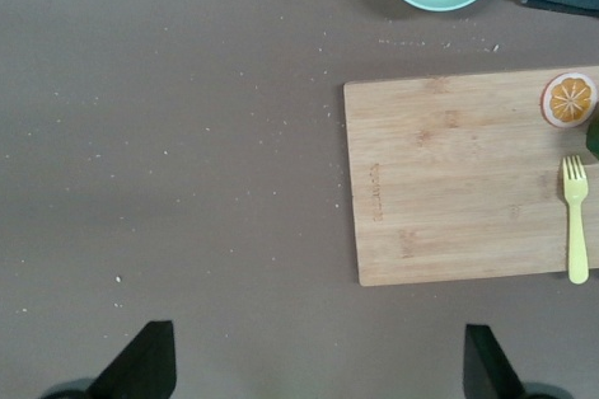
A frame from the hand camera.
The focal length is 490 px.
left/right distance from the fingertips to the wooden cutting board at pixel <457, 177> -> I'd say 123 millimeters right.
Measured only along the gripper's pointing direction, how far away from the fingertips is the wooden cutting board at pixel <457, 177>? -> Something like 372 millimeters.
